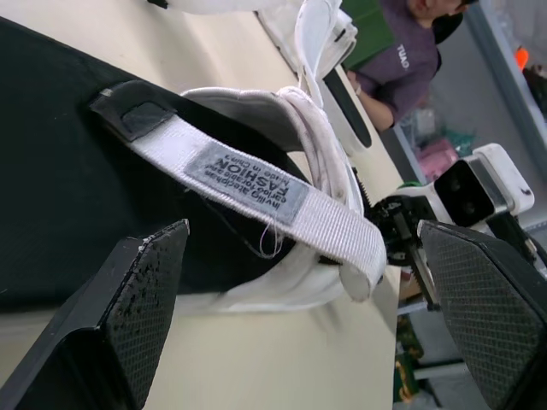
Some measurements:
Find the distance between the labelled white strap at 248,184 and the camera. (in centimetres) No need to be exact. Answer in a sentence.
The labelled white strap at 248,184 sits 11 centimeters from the camera.
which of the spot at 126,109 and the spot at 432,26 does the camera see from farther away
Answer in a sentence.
In this photo, of the spot at 126,109 and the spot at 432,26, the more distant one is the spot at 432,26.
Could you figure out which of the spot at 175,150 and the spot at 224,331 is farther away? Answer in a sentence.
Seen from the camera, of the spot at 175,150 and the spot at 224,331 the further one is the spot at 224,331.
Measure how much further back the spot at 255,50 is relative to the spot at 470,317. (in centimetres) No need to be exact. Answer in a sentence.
The spot at 255,50 sits deeper in the scene than the spot at 470,317, by 24 centimeters.
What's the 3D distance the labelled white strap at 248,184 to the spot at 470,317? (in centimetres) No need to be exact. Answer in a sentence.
The real-world distance between the labelled white strap at 248,184 and the spot at 470,317 is approximately 7 centimeters.
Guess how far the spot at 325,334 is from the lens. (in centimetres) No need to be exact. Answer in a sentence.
Along the camera's viewing axis, the spot at 325,334 is 23 centimeters out.
